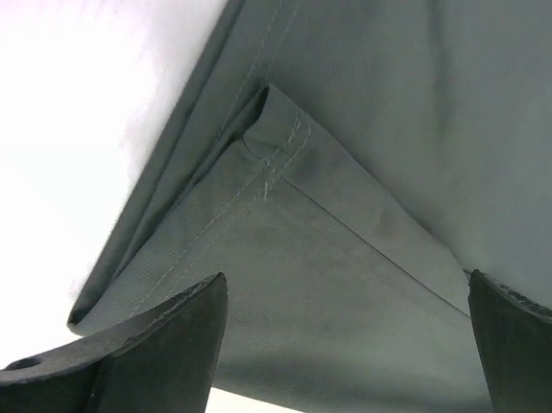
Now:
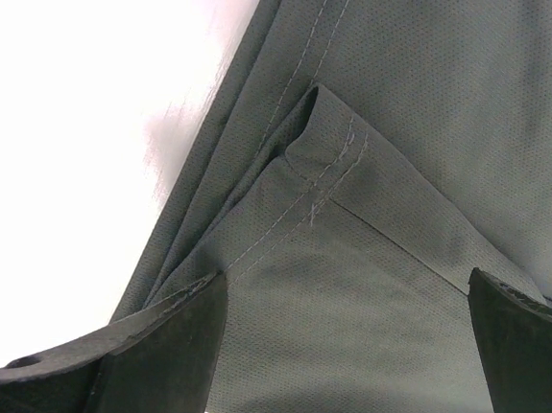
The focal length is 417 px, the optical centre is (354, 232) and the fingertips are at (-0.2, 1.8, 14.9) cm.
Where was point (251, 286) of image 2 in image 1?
[213, 257]
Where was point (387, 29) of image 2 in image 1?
[323, 43]
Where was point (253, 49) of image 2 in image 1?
[214, 54]
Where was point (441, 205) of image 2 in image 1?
[372, 185]
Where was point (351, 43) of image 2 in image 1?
[295, 53]
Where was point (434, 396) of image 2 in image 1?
[374, 359]
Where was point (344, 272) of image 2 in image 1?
[292, 243]
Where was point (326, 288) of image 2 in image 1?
[277, 258]
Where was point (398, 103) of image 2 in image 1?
[335, 102]
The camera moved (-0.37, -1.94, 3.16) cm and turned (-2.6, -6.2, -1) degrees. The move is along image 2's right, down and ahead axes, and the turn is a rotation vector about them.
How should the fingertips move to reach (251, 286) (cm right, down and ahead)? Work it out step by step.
Match in image 1: (213, 257)
Lens distortion: small
Without the rotation = (213, 257) rotated by (2.6, 6.2, 1) degrees = (262, 236)
Disparity in y = 236 - 286 = -50 px
Pixels from centre = 236 - 232 = 4 px
Depth = (focal length * move down - pixels from centre * move ahead) / disparity = (417 * (-1.94) - 4 * 3.16) / (-50) = (-808.98 - 12.64) / (-50) = -821.62 / (-50) = 16.4 cm
Right of the camera = (x - centre x) * depth / focal length = (251 - 354) * 16.4 / 417 = -4.1 cm
Down from the camera = (y - centre y) * depth / focal length = (286 - 232) * 16.4 / 417 = 2.1 cm
From the fingertips = (right, down, depth) - fingertips = (-4.1, 2.1, 16.4) - (-0.2, 1.8, 14.9) = (-3.9, 0.3, 1.5) cm
Would the fingertips close on that exact spot? maybe
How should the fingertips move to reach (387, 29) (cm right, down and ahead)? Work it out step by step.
Match in image 1: (323, 43)
Lens distortion: small
Without the rotation = (323, 43) rotated by (2.6, 6.2, 1) degrees = (372, 20)
Disparity in x = 372 - 387 = -15 px
Pixels from centre = 372 - 354 = 18 px
Depth = (focal length * move right - pixels from centre * move ahead) / disparity = (417 * (-0.37) - 18 * 3.16) / (-15) = (-154.29 - 56.88) / (-15) = -211.17 / (-15) = 14.1 cm
Right of the camera = (x - centre x) * depth / focal length = (387 - 354) * 14.1 / 417 = 1.1 cm
Down from the camera = (y - centre y) * depth / focal length = (29 - 232) * 14.1 / 417 = -6.9 cm
From the fingertips = (right, down, depth) - fingertips = (1.1, -6.9, 14.1) - (-0.2, 1.8, 14.9) = (1.3, -8.7, -0.8) cm
Would the fingertips close on that exact spot? no
